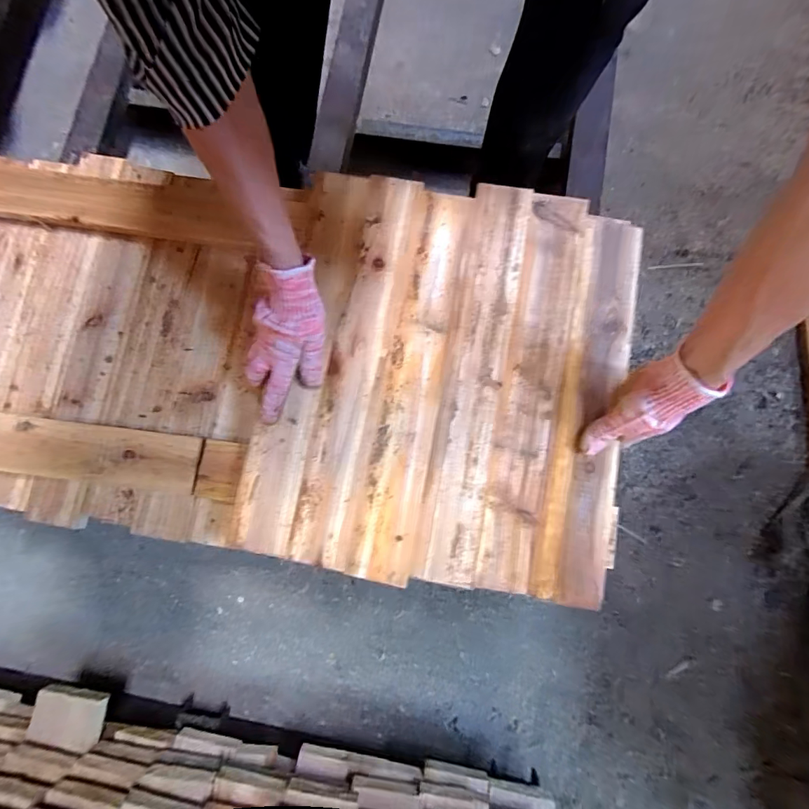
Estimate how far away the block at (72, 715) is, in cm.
50.5
